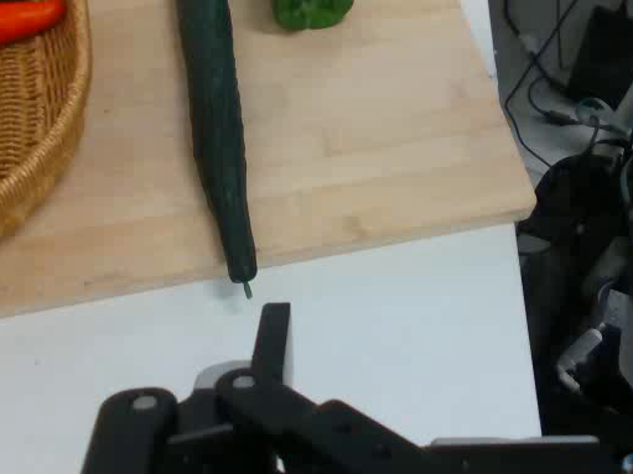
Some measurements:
- depth of the spot at (258, 308): 503 mm.
- range offset the spot at (602, 14) behind the spot at (223, 334): 899 mm.
- d(the spot at (258, 308), the spot at (602, 14)): 1155 mm.
- the spot at (250, 332) distance from viewpoint: 495 mm.
- farther one between the spot at (312, 144) and the spot at (167, 463): The spot at (312, 144).
- 3D distance between the spot at (384, 130) and the spot at (250, 332): 185 mm.
